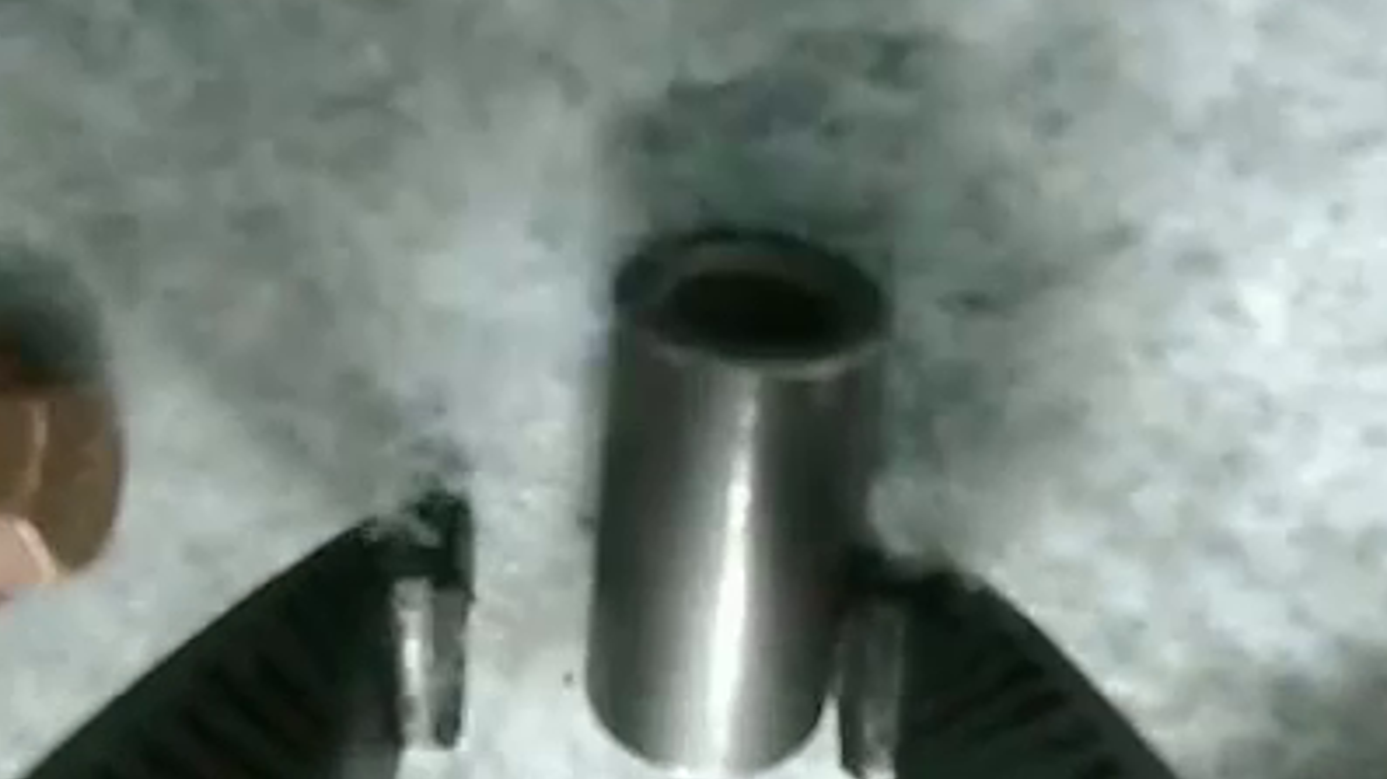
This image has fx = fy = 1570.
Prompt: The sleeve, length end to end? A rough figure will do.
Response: 37 millimetres end to end.

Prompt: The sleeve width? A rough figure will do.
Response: 18 millimetres

